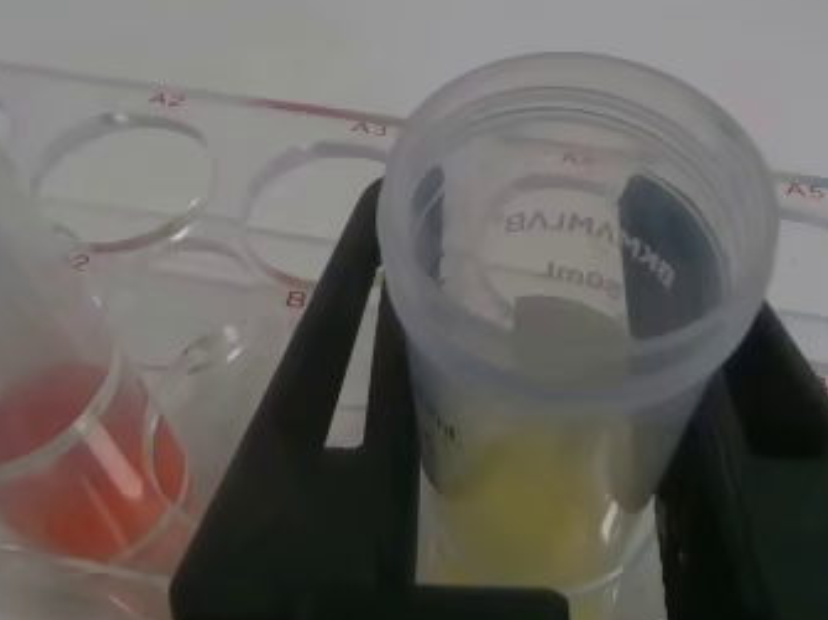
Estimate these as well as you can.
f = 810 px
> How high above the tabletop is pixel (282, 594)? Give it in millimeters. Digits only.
104
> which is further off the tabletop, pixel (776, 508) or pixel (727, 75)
pixel (776, 508)
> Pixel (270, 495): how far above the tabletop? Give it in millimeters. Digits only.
100
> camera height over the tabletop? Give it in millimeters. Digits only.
173
